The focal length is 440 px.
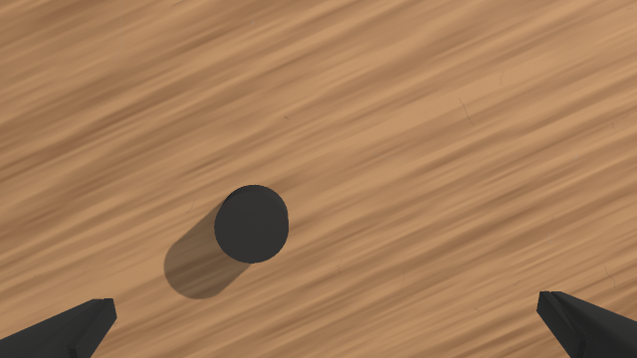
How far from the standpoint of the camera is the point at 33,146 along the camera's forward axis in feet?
0.555

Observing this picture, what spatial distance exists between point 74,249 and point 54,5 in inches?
3.64

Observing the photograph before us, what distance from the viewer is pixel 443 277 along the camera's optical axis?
0.629 ft

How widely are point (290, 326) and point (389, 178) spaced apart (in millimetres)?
76

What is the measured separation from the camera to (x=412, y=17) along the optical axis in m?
0.172

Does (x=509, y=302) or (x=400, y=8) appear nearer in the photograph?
(x=400, y=8)

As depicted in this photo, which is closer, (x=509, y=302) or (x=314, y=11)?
(x=314, y=11)

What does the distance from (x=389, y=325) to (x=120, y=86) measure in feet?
0.483

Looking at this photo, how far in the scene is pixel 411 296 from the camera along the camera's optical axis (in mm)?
192

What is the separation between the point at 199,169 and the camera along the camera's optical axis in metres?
0.176

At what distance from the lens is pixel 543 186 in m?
0.188

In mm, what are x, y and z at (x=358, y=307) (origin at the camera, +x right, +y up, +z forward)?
(17, -55, 191)

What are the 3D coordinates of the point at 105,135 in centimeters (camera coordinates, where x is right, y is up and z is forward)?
(-8.2, 1.7, 17.1)

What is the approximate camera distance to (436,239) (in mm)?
188

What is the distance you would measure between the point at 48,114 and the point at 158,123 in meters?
0.041

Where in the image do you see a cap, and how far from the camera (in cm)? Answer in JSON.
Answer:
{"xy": [252, 224], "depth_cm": 16.6}

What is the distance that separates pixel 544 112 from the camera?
0.183 meters
